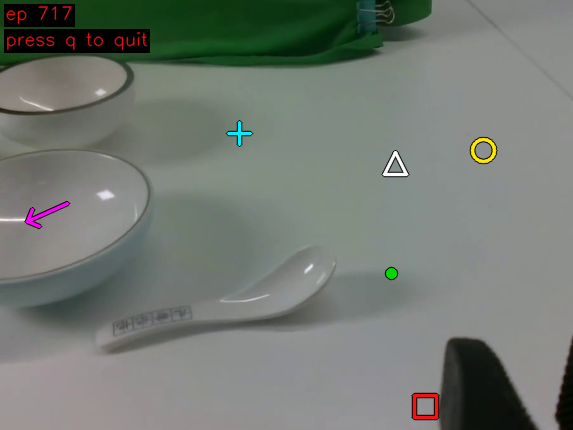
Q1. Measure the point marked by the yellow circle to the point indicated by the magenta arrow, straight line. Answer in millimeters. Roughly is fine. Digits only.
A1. 347

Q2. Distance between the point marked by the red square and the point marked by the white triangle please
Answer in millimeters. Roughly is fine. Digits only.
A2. 228

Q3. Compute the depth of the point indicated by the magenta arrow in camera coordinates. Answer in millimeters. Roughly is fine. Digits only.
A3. 395

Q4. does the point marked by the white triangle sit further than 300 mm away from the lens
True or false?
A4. true

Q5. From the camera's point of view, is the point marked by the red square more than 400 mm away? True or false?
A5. false

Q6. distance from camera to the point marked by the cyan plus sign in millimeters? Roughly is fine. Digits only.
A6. 499

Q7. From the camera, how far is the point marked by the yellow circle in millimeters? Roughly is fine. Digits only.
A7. 471

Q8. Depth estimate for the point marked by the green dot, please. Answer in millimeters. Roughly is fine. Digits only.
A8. 349

